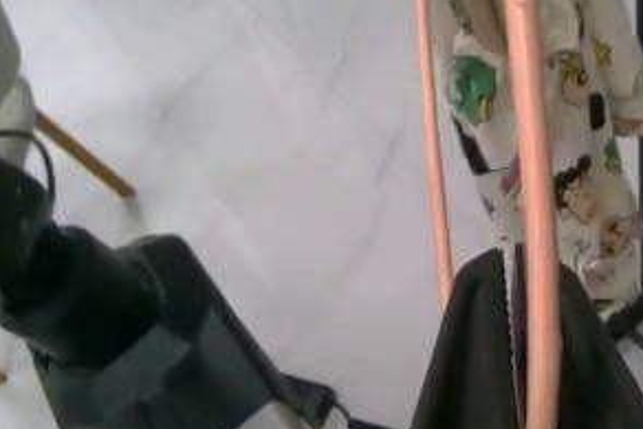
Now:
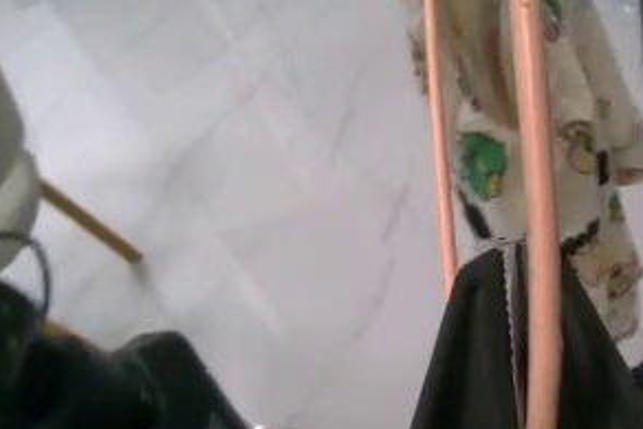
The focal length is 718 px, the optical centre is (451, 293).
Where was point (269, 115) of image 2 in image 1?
[265, 56]
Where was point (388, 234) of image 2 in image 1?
[380, 177]
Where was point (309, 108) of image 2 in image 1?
[305, 51]
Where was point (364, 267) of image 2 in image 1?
[355, 208]
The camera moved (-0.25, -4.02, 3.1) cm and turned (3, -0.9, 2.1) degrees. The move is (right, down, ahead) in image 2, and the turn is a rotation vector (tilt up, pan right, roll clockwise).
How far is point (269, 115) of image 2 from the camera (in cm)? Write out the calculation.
In image 1: (265, 56)
Lens distortion: small
With the camera's turn undone = (265, 56) rotated by (-3, 0.9, -2.1) degrees = (272, 104)
Shift in y = 104 − 115 = -11 px
Pixels from centre = 104 − 293 = -189 px
Depth = (focal length × move down − pixels from centre × move ahead) / shift = (718 × (-4.02) − (-189) × 3.1) / (-11) = (-2886.36 − (-585.9)) / (-11) = -2300.46 / (-11) = 209.1 cm
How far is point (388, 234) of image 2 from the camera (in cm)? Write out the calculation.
In image 1: (380, 177)
Lens distortion: small
With the camera's turn undone = (380, 177) rotated by (-3, 0.9, -2.1) degrees = (388, 218)
Shift in y = 218 − 234 = -16 px
Pixels from centre = 218 − 293 = -75 px
Depth = (focal length × move down − pixels from centre × move ahead) / shift = (718 × (-4.02) − (-75) × 3.1) / (-16) = (-2886.36 − (-232.5)) / (-16) = -2653.86 / (-16) = 165.9 cm
